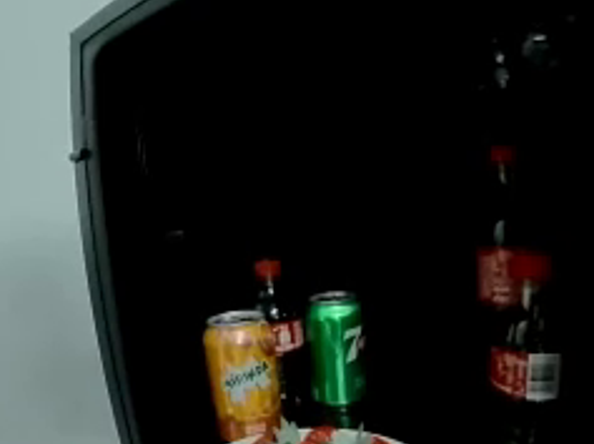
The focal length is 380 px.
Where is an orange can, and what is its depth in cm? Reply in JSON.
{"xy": [239, 375], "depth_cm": 30.4}
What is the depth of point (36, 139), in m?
0.520
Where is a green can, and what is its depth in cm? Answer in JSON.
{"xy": [337, 347], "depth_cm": 36.1}
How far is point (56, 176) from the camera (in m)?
0.551
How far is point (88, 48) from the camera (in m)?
0.242
